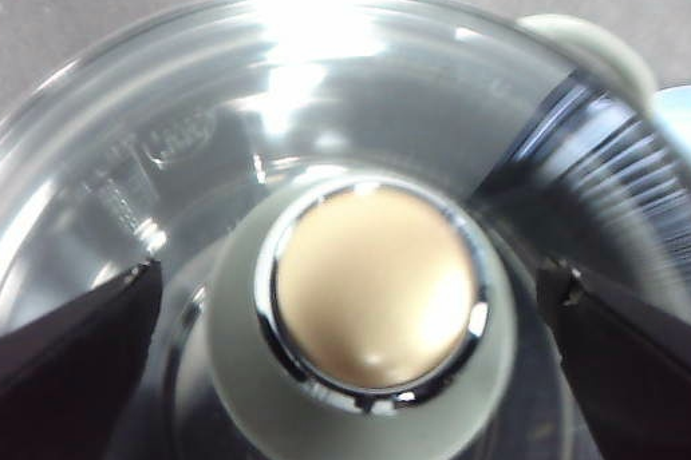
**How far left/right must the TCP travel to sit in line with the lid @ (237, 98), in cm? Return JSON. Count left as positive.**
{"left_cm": 4.0}

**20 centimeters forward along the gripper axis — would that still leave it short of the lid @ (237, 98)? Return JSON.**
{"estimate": false}

